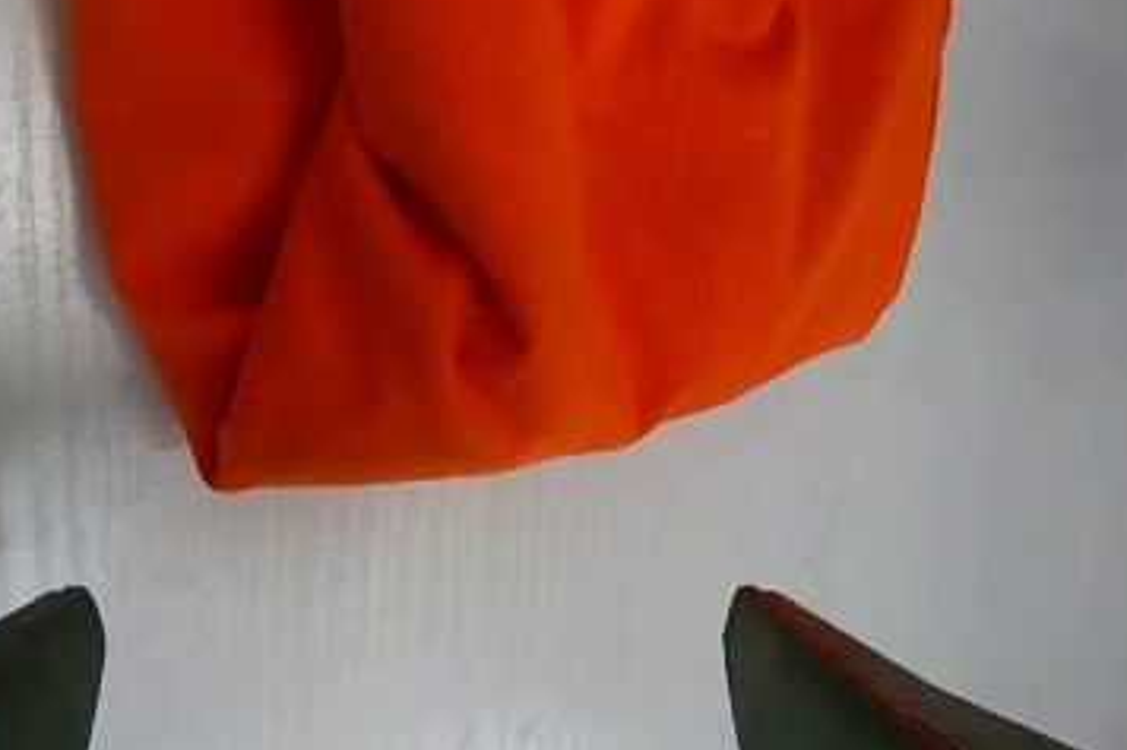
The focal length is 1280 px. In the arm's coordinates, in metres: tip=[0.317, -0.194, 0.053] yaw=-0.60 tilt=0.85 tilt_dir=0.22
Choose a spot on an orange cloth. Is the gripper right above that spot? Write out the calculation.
Orange cloth: pixel (511, 26)
Going straight down, the gripper lands at: (183, 522)
Offset right in the image ≈ 0.026 m
Offset up in the image ≈ 0.066 m
Image right, in the arm's axes = (cos(yaw), sin(yaw)) = (cos(-0.60), sin(-0.60)) = (0.825, -0.565)
Image up, in the arm's axes = (-sin(yaw), cos(yaw)) = (0.565, 0.825)
Move = offset right × image right + offset up × image up = 0.026 × (0.825, -0.565) + 0.066 × (0.565, 0.825) = (0.059, 0.040) m
New position = tip + move = (0.317, -0.194) + (0.059, 0.040) = (0.376, -0.154) m
Distance to move = √(0.059² + 0.040²) = 0.071 m
Lined up (within 0.02 m)? 0.071 ≥ 0.02, so no
